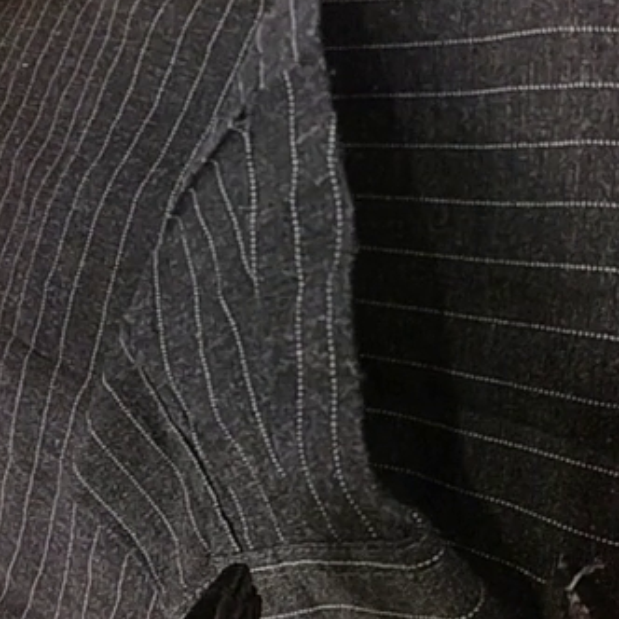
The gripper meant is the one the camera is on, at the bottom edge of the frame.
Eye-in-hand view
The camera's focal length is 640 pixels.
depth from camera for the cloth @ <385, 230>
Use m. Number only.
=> 0.136
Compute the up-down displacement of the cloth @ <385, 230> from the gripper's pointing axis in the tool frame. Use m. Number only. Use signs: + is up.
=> +0.036
